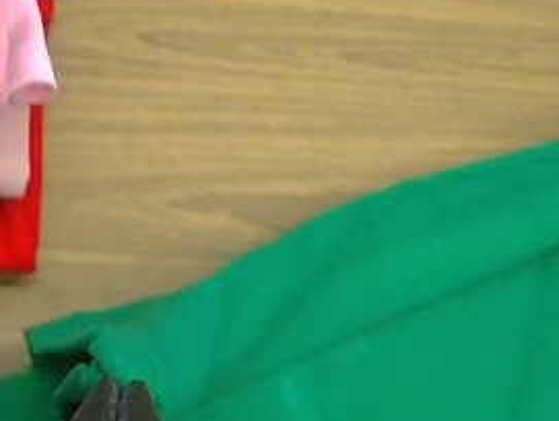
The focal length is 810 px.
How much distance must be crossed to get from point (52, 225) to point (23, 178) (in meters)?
0.040

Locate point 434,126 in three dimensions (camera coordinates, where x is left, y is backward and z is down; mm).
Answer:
(-83, -468, -45)

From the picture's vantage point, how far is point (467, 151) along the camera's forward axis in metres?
0.470

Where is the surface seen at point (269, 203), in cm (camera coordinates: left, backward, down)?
(0.6, -40.4, -0.3)

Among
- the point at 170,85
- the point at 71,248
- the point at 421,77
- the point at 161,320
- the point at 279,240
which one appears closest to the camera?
the point at 161,320

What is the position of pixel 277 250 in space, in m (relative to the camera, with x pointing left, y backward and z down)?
(0.002, -0.373, 0.019)

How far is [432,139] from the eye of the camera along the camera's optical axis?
0.464 m

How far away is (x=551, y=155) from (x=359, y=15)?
132 millimetres

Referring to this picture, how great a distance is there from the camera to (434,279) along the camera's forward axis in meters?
0.404

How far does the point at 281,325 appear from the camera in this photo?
36.2 cm

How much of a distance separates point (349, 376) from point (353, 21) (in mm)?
209

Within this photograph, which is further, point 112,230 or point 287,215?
point 287,215

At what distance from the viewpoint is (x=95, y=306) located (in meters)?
0.345

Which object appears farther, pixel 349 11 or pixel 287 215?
pixel 349 11

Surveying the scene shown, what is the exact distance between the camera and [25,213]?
1.081ft

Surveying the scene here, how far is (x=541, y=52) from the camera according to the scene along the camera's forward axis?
0.528m

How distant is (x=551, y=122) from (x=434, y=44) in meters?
0.083

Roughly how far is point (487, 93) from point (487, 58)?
0.025m

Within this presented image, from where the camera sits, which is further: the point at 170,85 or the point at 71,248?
the point at 170,85

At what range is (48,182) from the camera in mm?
362

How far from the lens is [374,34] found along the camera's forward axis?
48.1cm

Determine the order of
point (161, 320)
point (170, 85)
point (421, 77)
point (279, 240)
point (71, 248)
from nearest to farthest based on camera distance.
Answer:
point (161, 320) → point (71, 248) → point (279, 240) → point (170, 85) → point (421, 77)

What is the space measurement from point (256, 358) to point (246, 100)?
0.463 ft
